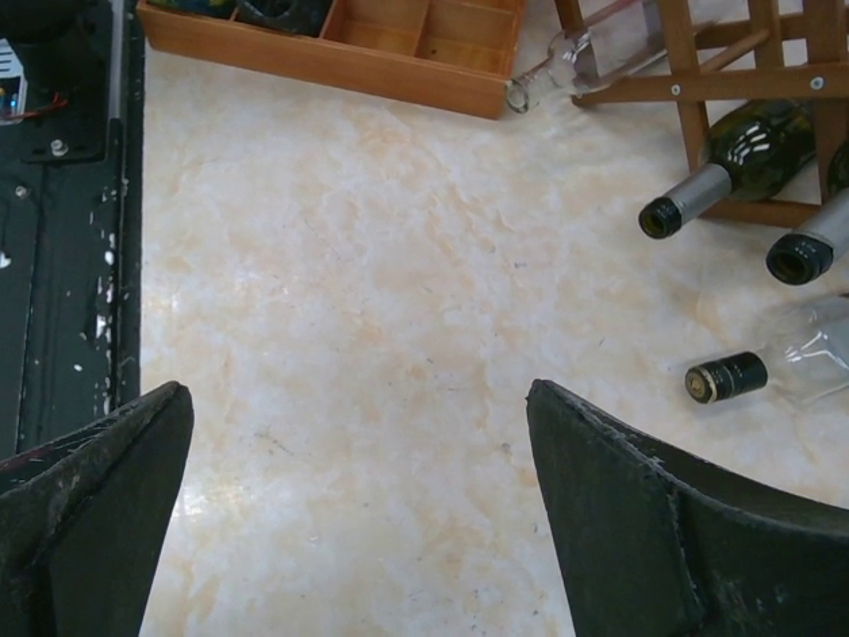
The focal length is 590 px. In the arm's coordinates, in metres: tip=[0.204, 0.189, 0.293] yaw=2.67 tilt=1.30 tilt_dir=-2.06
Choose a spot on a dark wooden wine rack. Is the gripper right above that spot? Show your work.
Dark wooden wine rack: at (840, 75)
Where the gripper would land: (336, 514)
Error right in the picture ~ 0.308 m
Error up in the picture ~ 0.248 m
Picture right, in the arm's axes = (cos(yaw), sin(yaw)) = (cos(2.67), sin(2.67)) = (-0.891, 0.454)
Picture up, in the arm's axes = (-sin(yaw), cos(yaw)) = (-0.454, -0.891)
Move = error right * picture right + error up * picture up = 0.308 * (-0.891, 0.454) + 0.248 * (-0.454, -0.891) = (-0.387, -0.081) m
Target = tip + move = (0.204, 0.189) + (-0.387, -0.081) = (-0.183, 0.108) m
Length of the move = sqrt((-0.387)**2 + (-0.081)**2) = 0.395 m
Lined up (within 0.02 m)? 0.395 >= 0.02, so no
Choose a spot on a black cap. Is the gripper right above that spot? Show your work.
Black cap: at (732, 376)
Where the gripper would land: (336, 514)
Error right in the picture ~ 0.276 m
Error up in the picture ~ 0.089 m
Picture right, in the arm's axes = (cos(yaw), sin(yaw)) = (cos(2.67), sin(2.67)) = (-0.891, 0.454)
Picture up, in the arm's axes = (-sin(yaw), cos(yaw)) = (-0.454, -0.891)
Move = error right * picture right + error up * picture up = 0.276 * (-0.891, 0.454) + 0.089 * (-0.454, -0.891) = (-0.286, 0.046) m
Target = tip + move = (0.204, 0.189) + (-0.286, 0.046) = (-0.082, 0.235) m
Length of the move = sqrt((-0.286)**2 + 0.046**2) = 0.290 m
Lined up (within 0.02 m)? 0.290 >= 0.02, so no
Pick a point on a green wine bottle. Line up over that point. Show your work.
Green wine bottle: at (760, 142)
Where the gripper would land: (336, 514)
Error right in the picture ~ 0.304 m
Error up in the picture ~ 0.252 m
Picture right, in the arm's axes = (cos(yaw), sin(yaw)) = (cos(2.67), sin(2.67)) = (-0.891, 0.454)
Picture up, in the arm's axes = (-sin(yaw), cos(yaw)) = (-0.454, -0.891)
Move = error right * picture right + error up * picture up = 0.304 * (-0.891, 0.454) + 0.252 * (-0.454, -0.891) = (-0.385, -0.087) m
Target = tip + move = (0.204, 0.189) + (-0.385, -0.087) = (-0.181, 0.102) m
Length of the move = sqrt((-0.385)**2 + (-0.087)**2) = 0.395 m
Lined up before moving (within 0.02 m)? 0.395 >= 0.02, so no
